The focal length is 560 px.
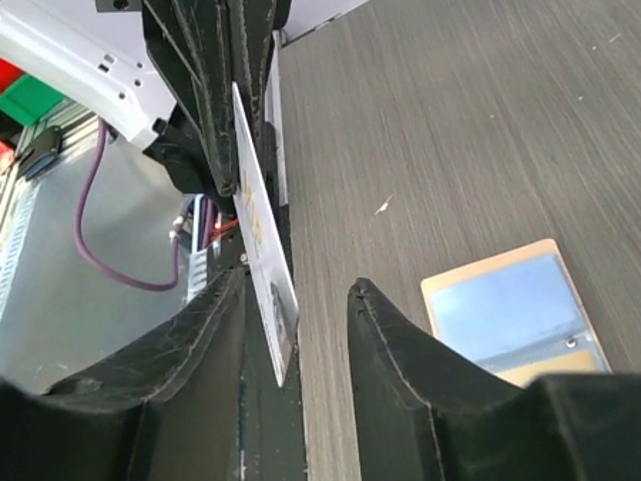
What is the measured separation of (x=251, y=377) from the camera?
0.492 meters

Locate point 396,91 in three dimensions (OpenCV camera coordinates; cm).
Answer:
(7.9, -15.5, 57.7)

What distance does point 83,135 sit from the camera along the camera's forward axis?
2.957ft

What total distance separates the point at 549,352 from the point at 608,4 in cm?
32.5

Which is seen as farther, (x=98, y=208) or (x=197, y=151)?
(x=98, y=208)

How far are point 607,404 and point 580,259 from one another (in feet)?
1.312

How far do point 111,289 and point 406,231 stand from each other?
372mm

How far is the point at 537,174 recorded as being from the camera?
1.472ft

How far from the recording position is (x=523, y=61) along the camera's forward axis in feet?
1.675

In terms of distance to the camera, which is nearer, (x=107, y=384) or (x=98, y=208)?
(x=107, y=384)

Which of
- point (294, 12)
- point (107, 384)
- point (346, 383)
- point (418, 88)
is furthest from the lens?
point (294, 12)

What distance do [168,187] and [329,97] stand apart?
0.777ft

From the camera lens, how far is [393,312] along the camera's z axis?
11.4 centimetres

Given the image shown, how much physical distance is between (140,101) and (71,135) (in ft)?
1.750

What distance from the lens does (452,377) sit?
0.080 metres

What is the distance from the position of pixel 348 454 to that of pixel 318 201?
0.243 metres

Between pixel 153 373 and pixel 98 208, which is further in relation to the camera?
pixel 98 208

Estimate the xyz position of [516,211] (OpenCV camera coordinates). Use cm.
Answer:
(15.4, -2.3, 44.2)

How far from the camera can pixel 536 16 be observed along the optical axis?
1.737 feet

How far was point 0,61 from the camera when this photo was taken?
93.8 centimetres

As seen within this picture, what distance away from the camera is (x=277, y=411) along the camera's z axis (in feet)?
1.518

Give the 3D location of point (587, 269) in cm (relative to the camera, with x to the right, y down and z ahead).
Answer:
(18.6, 2.0, 39.3)

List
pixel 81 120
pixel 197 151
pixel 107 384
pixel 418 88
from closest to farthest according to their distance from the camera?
1. pixel 107 384
2. pixel 197 151
3. pixel 418 88
4. pixel 81 120
